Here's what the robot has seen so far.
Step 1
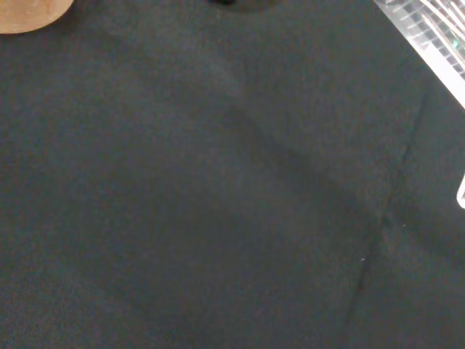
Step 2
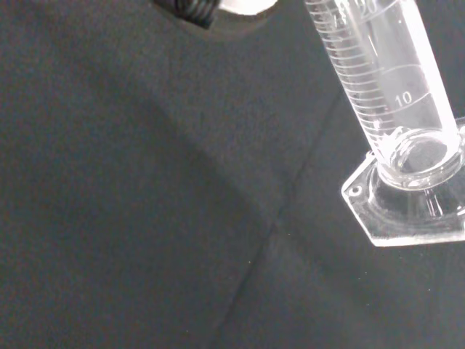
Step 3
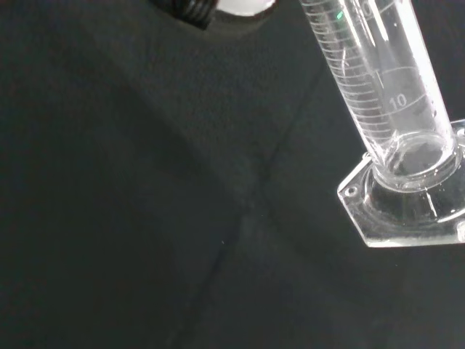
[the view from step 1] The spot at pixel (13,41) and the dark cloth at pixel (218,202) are 12.8 centimeters apart.
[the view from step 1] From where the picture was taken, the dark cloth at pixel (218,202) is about 23.9 centimeters away.
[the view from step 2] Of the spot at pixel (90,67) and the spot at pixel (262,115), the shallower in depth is the spot at pixel (90,67).
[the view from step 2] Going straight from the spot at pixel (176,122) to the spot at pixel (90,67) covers 5.7 centimeters.
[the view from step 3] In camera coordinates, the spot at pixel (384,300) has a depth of 44.1 centimeters.
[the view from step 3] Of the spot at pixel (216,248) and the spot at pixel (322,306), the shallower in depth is the spot at pixel (216,248).
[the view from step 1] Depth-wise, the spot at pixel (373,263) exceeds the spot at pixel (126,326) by 7.0 centimeters.
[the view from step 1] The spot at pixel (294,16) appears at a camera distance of 30.0 centimeters.
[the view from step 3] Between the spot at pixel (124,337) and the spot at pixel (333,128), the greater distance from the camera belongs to the spot at pixel (333,128).
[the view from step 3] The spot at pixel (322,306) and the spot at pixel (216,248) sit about 12.8 centimeters from each other.
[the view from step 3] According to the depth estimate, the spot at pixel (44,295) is 22.7 centimeters from the camera.
